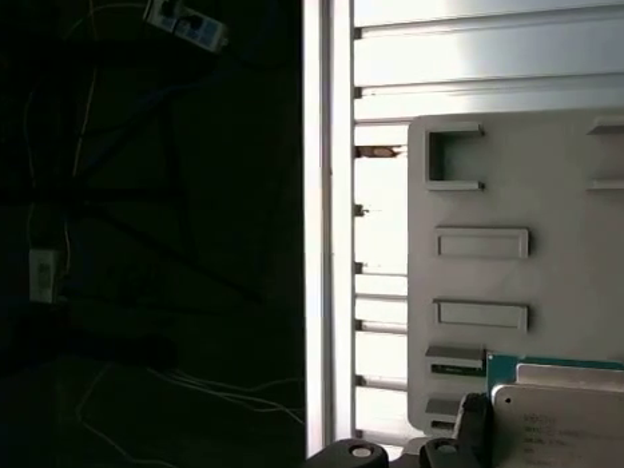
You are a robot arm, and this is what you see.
* **closest between the point at (38, 153) and the point at (422, 282):** The point at (422, 282).
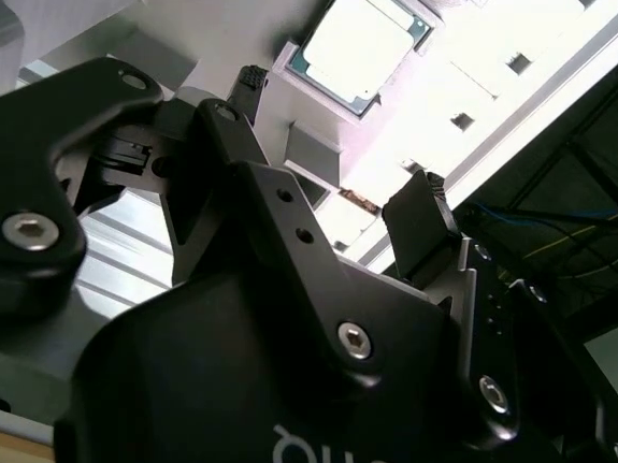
* **closest between the point at (68, 48) and the point at (253, 304):** The point at (253, 304).
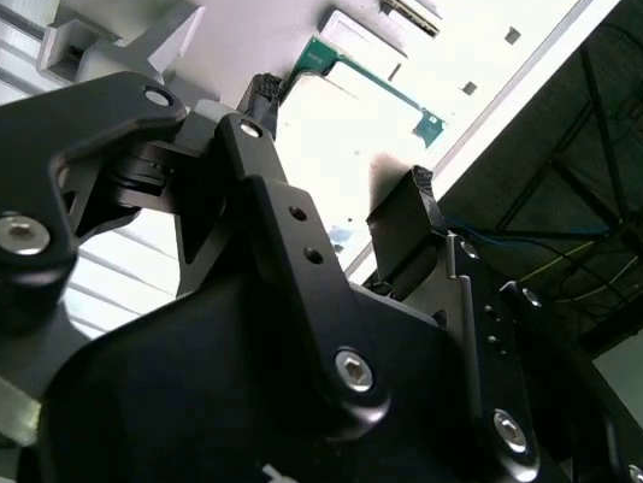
* **closest between the point at (311, 340) and the point at (381, 96):** The point at (311, 340).
